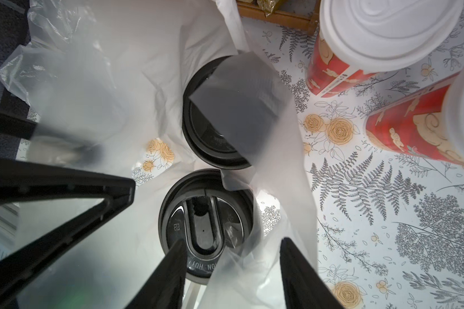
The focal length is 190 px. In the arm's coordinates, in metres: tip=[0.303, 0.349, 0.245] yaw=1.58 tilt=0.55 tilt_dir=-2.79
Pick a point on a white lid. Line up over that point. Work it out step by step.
White lid: at (391, 13)
Going straight down, the gripper lands at: (247, 211)
Gap right in the image ≈ 0.099 m
Gap up in the image ≈ 0.133 m
Image right, in the arm's axes = (cos(yaw), sin(yaw)) = (cos(1.58), sin(1.58)) = (-0.009, 1.000)
Image up, in the arm's axes = (-sin(yaw), cos(yaw)) = (-1.000, -0.009)
Move = gap right × image right + gap up × image up = 0.099 × (-0.009, 1.000) + 0.133 × (-1.000, -0.009) = (-0.134, 0.098) m
Target = tip + move = (0.303, 0.349) + (-0.134, 0.098) = (0.169, 0.447) m
Length of the move = √((-0.134)² + 0.098²) = 0.166 m
Lined up to begin with (within 0.02 m)? 0.166 ≥ 0.02, so no
